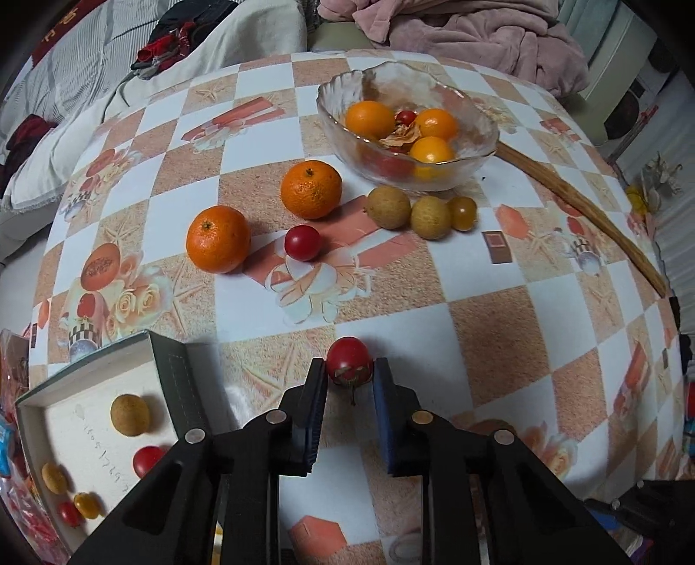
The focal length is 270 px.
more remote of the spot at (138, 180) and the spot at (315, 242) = the spot at (138, 180)
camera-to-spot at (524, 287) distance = 15.6 cm
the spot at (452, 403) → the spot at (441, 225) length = 10.1 cm
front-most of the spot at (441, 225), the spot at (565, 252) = the spot at (441, 225)
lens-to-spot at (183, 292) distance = 14.3 cm
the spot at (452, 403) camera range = 13.1 cm
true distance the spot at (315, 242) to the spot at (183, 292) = 8.8 cm
